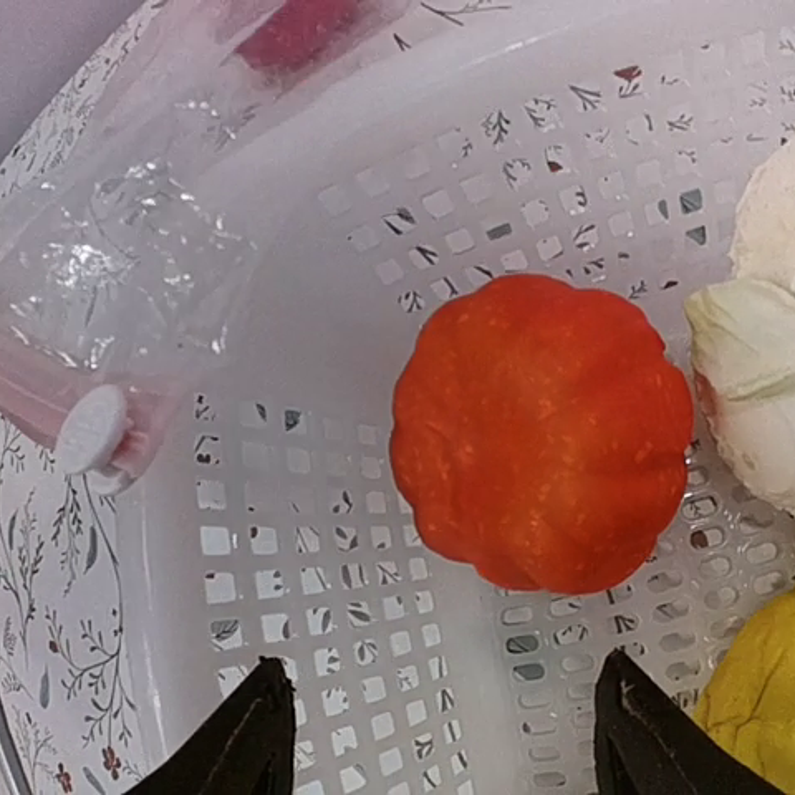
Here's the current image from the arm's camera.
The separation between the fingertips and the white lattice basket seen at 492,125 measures 4.4 inches.
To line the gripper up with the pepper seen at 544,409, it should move 0.8 inches right and 1.5 inches up.
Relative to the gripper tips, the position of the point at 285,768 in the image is lower.
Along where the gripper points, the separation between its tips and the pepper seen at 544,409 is 1.5 inches.
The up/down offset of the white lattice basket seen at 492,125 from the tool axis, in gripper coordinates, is 3.6 inches up.
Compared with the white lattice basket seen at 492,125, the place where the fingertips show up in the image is lower.
